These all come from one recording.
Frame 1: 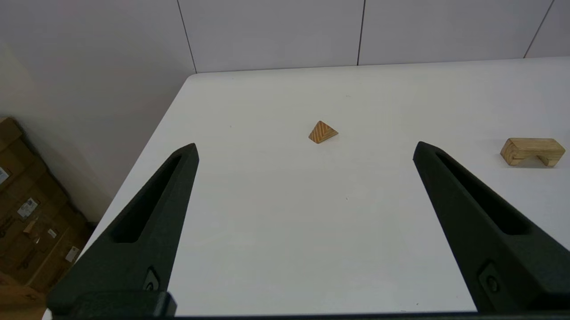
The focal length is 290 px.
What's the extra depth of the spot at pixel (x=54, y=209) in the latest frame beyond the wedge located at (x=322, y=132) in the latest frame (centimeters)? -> roughly 55 cm
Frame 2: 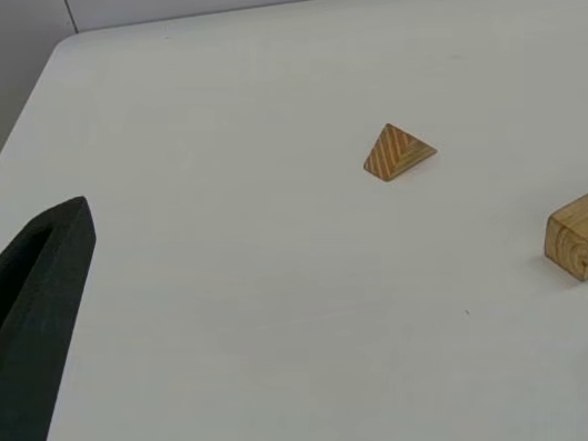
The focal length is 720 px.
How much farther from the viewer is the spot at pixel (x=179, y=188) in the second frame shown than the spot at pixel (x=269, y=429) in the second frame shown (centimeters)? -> roughly 16 cm
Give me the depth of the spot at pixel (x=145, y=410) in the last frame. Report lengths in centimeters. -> roughly 35 cm
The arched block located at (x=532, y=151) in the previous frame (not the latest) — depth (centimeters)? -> roughly 39 cm
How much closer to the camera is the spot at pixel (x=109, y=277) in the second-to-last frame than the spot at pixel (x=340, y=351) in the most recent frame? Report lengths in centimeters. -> 30 cm
